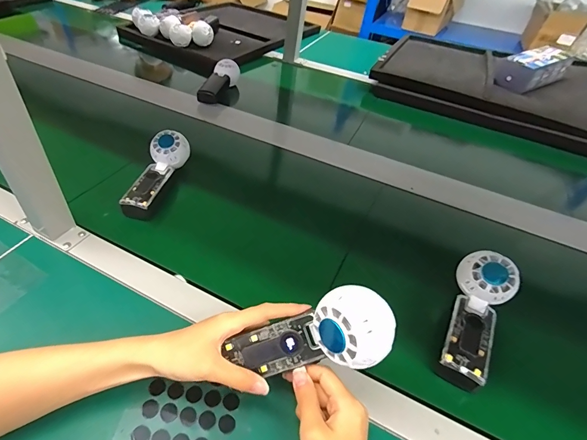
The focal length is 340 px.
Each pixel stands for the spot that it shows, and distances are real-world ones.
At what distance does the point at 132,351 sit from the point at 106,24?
1.393 m

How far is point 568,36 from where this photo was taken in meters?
2.197

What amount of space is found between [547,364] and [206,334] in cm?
42.1

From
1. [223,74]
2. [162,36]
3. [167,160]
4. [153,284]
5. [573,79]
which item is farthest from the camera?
[162,36]

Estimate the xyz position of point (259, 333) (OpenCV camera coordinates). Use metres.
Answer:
(-0.033, 0.107, 0.324)

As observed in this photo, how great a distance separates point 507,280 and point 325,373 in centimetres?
26.1

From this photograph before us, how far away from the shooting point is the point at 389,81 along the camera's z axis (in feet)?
3.005

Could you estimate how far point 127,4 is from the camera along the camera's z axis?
133.9 cm

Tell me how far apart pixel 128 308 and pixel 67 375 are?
0.438 feet

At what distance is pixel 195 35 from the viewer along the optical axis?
98.3 cm

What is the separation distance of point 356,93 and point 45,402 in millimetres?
982

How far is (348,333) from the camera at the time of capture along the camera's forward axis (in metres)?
0.267

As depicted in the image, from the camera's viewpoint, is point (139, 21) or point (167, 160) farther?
point (139, 21)

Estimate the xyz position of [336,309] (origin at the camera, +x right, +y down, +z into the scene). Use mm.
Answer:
(33, 70, 276)

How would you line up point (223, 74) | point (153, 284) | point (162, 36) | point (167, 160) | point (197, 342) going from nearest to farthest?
1. point (197, 342)
2. point (153, 284)
3. point (167, 160)
4. point (223, 74)
5. point (162, 36)

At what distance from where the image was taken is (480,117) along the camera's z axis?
2.855 ft

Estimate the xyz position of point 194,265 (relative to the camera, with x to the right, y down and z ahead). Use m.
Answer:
(-0.154, 0.070, 0.520)

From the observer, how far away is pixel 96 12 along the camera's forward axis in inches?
47.94

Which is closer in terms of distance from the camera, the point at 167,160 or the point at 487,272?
the point at 487,272

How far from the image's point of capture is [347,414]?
0.916 feet

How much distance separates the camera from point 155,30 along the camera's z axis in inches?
40.68

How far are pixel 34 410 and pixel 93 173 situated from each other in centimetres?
38.7

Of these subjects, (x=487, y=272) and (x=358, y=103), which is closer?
(x=487, y=272)
